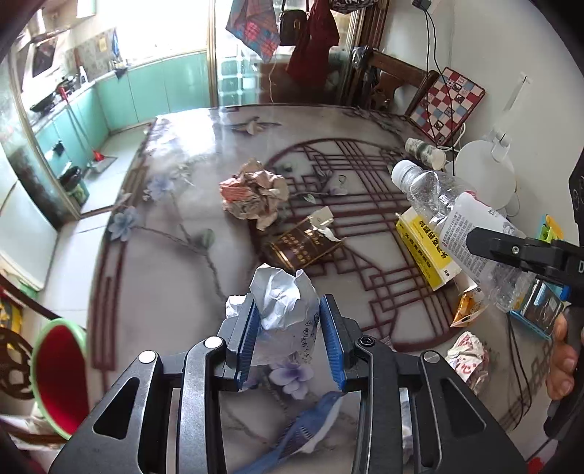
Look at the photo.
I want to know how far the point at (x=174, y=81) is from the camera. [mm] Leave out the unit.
1689
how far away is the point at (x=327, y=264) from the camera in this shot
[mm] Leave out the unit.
268
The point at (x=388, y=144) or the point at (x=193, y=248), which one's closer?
point at (x=193, y=248)
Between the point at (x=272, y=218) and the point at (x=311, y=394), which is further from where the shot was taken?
point at (x=272, y=218)
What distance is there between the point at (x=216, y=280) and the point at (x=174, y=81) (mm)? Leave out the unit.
2494
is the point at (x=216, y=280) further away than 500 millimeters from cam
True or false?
false
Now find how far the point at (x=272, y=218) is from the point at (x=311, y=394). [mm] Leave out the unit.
208
